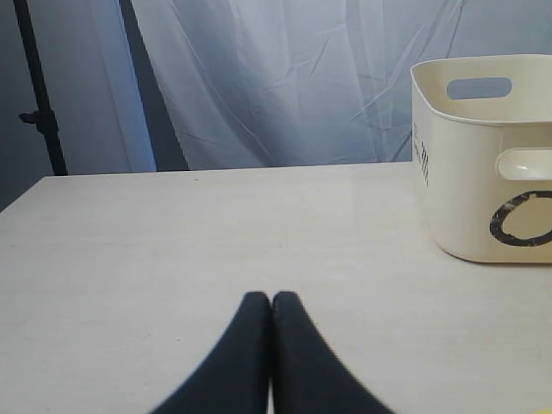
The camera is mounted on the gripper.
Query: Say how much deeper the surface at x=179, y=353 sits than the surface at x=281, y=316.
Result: The camera's distance to the surface at x=179, y=353 is greater than its distance to the surface at x=281, y=316 by 29.0 cm.
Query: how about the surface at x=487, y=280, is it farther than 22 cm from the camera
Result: yes
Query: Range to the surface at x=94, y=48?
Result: From the lens, the surface at x=94, y=48 is about 96.1 cm away.
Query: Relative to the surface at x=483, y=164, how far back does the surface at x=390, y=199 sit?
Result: Along the viewing axis, the surface at x=390, y=199 lies beyond the surface at x=483, y=164 by 18.8 cm.
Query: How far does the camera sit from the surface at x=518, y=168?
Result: The camera is separated from the surface at x=518, y=168 by 61.4 cm.
